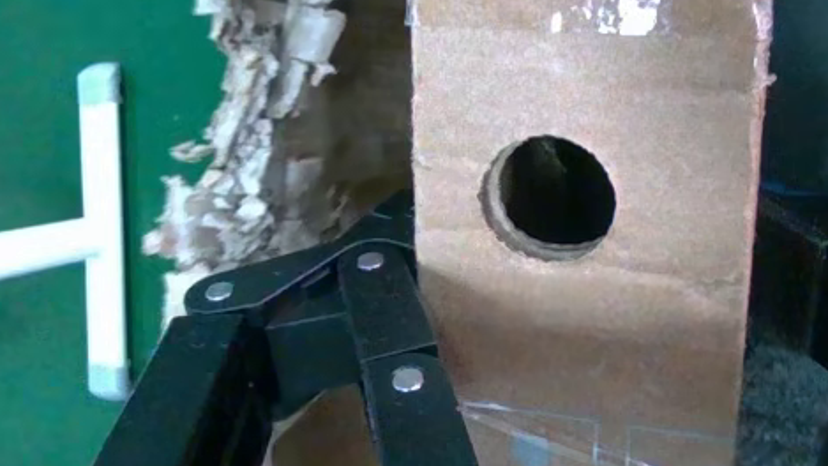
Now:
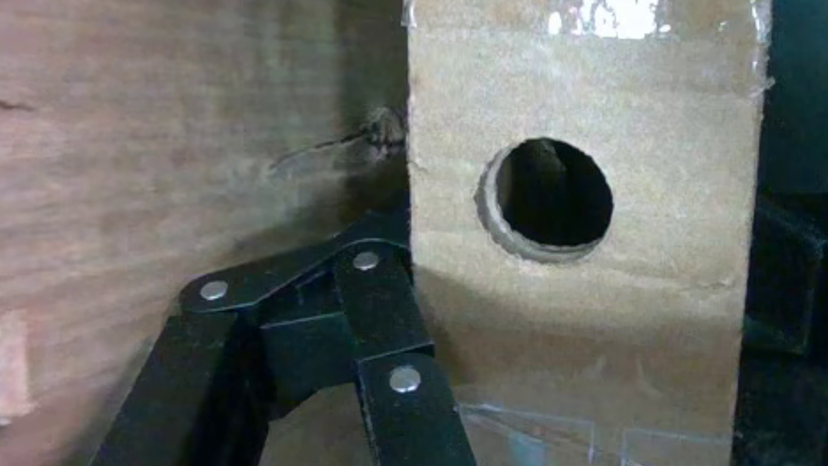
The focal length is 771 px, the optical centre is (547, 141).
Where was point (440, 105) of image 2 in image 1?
moved
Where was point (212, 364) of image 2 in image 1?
on the gripper
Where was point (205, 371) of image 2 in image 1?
on the gripper
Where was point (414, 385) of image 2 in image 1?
on the gripper
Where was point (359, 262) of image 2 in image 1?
on the gripper
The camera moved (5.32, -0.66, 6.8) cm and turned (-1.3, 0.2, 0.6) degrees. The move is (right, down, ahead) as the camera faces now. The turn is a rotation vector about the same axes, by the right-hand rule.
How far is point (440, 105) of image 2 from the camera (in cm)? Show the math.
Same point in image 1: it moved, so can't triangulate
Depth by eye: about 11.6 cm
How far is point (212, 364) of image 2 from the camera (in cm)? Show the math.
Same point in image 1: it moves with the camera, so can't triangulate
Depth by eye: about 10.1 cm
